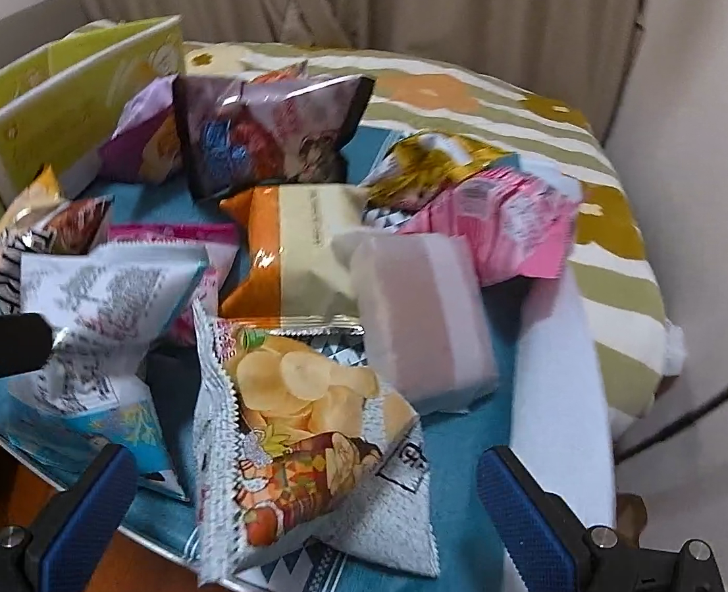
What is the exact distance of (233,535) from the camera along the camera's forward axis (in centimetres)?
8.6

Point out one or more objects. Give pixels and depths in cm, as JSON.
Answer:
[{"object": "silver potato-chip bag", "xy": [297, 413], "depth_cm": 12.7}, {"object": "white plastic container", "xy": [422, 321], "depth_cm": 20.9}, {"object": "flowered striped bed", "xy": [567, 149], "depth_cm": 85.9}]

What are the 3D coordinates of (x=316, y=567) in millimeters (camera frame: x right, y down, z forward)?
(-17, 120, 149)

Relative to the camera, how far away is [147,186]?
32.9cm

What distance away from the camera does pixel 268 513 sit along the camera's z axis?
0.10 m

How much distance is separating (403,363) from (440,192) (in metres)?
0.14

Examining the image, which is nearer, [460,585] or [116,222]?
[460,585]

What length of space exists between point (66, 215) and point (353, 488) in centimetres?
21.6

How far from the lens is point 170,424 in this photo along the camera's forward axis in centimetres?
18.9

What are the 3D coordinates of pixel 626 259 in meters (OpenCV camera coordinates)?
(0.456, -0.072, 0.586)

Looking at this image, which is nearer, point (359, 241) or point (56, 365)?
point (56, 365)

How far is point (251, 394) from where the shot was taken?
134 mm

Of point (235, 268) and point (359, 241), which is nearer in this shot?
point (359, 241)

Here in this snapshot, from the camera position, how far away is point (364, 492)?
14.6 centimetres

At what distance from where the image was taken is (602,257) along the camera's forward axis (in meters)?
0.59

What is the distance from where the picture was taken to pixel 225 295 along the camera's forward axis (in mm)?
247

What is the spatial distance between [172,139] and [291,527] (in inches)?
12.64

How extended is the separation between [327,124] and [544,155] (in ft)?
2.47
